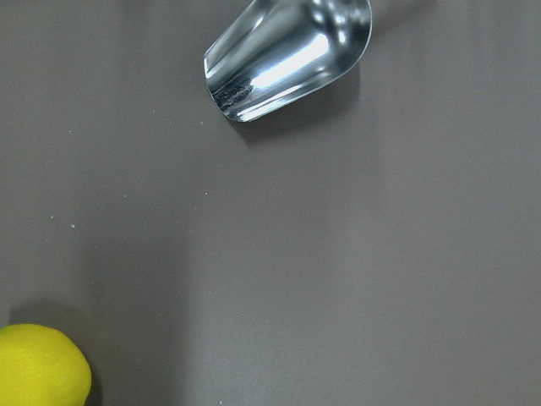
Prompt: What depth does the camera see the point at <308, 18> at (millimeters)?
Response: ~327 mm.

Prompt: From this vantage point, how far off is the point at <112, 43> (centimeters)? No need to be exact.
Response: ~35 cm.

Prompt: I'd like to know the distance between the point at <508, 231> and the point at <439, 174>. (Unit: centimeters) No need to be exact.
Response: ~8 cm.

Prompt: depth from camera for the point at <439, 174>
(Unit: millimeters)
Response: ~355 mm.

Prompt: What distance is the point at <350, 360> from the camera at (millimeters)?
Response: ~344 mm.

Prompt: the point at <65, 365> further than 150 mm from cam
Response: Yes.

